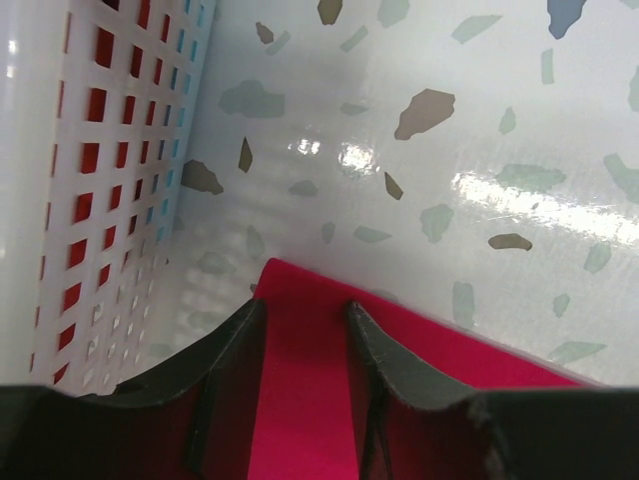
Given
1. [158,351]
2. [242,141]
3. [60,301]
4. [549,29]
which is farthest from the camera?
[158,351]

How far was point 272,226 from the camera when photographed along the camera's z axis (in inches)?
6.03

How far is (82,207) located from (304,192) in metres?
0.08

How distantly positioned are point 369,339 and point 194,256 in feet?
0.31

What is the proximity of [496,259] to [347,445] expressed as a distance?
99 mm

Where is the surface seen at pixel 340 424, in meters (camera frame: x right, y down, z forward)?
(0.006, 0.076, 0.162)

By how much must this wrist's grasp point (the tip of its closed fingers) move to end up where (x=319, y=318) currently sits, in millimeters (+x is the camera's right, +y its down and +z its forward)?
(5, 5, 5)

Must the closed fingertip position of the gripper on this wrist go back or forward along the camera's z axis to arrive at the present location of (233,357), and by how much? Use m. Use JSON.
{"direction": "back", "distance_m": 0.058}

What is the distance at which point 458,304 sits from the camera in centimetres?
14.3

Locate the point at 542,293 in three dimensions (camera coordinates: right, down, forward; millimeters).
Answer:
(76, 18, 136)

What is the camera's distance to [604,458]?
0.098ft

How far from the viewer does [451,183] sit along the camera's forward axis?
136 mm

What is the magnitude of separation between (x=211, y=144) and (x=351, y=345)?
0.10 m

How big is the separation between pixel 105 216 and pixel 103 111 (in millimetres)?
26

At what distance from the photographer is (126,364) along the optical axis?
0.14 m

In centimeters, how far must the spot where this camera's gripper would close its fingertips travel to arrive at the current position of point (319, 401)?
4.4

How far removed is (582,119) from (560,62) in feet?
0.06

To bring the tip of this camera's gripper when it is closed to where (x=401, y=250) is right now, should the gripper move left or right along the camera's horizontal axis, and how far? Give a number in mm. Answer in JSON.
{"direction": "right", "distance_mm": 36}

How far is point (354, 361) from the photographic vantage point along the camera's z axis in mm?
105

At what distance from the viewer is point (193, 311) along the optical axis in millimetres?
169

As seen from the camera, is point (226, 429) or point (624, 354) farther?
point (624, 354)

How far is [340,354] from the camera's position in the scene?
155 mm

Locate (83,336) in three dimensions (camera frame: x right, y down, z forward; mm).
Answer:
(-61, 23, 97)

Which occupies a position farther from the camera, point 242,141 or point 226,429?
point 242,141

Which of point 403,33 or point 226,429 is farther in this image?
point 403,33

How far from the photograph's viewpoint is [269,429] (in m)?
0.17

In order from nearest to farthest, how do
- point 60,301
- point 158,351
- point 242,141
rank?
point 60,301 → point 242,141 → point 158,351
